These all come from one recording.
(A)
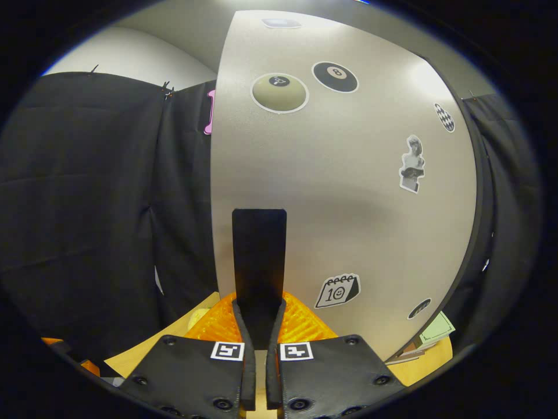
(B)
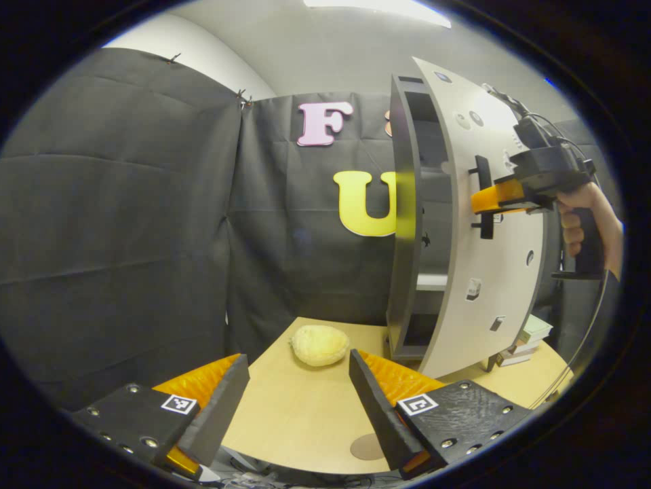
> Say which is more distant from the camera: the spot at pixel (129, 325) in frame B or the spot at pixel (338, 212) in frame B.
the spot at pixel (338, 212) in frame B
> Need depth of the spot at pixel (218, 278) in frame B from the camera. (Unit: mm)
906 mm
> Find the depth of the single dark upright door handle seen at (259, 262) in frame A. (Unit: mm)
99 mm
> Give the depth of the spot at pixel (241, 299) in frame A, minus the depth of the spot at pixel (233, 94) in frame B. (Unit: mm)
-801 mm
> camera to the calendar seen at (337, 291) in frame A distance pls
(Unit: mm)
140 mm
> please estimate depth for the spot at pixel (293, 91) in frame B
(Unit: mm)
1710 mm
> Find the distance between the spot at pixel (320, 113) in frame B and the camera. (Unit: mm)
923 mm
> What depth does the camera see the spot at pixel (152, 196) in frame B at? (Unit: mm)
592 mm
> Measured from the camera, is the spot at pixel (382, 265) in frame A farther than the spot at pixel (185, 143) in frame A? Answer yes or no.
no
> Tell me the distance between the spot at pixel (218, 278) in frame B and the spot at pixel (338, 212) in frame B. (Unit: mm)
642 mm
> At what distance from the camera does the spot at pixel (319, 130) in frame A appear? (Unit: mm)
124 mm
